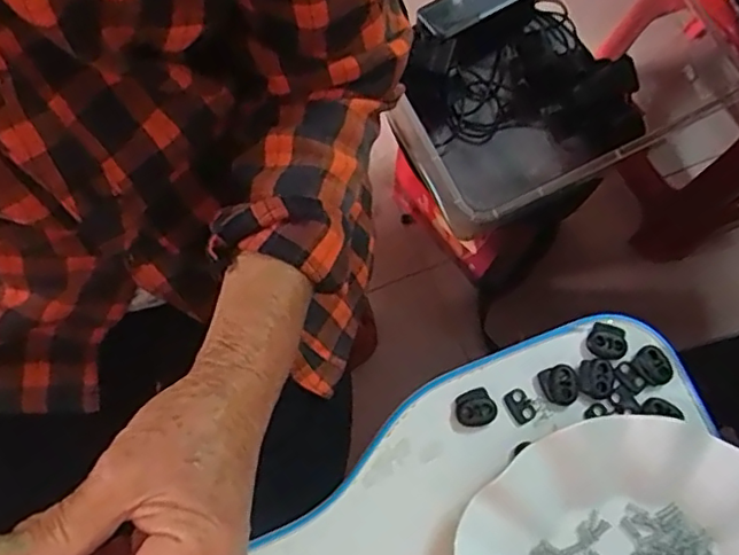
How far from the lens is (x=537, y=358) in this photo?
36.3 centimetres

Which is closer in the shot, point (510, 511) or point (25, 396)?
point (510, 511)

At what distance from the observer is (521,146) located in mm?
737

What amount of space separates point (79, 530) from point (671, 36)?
1246 mm

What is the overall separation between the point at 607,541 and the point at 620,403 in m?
0.072

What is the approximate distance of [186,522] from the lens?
0.818ft

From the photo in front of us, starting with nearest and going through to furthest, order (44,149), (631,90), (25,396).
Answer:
(44,149) < (25,396) < (631,90)

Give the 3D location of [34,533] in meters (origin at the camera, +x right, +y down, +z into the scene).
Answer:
(-0.130, 0.100, 0.256)

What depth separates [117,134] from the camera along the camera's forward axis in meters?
0.339

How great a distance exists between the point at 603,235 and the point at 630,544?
843 mm

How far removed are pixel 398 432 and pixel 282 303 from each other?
0.096m

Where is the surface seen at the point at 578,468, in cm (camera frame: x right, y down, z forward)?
(10.7, 9.8, 33.7)

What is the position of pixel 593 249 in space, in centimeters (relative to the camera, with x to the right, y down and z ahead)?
(39.0, -4.9, 114.5)

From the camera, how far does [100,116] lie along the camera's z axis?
12.89 inches

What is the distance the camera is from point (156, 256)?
0.420 m

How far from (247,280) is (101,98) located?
0.114 meters

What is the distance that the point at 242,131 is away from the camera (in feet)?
1.284

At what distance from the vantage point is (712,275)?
1278mm

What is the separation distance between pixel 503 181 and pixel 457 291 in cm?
38.2

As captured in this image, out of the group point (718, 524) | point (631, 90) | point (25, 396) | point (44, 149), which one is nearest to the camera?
point (44, 149)

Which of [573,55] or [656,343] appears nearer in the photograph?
[656,343]

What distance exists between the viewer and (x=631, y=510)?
13.36 inches

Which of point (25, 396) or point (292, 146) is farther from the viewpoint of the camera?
point (25, 396)
